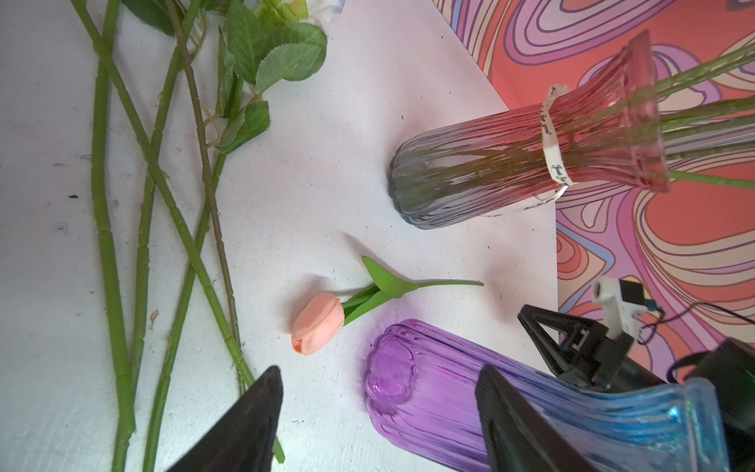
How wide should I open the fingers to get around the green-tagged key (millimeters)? There isn't a green-tagged key in this view.
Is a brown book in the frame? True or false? false
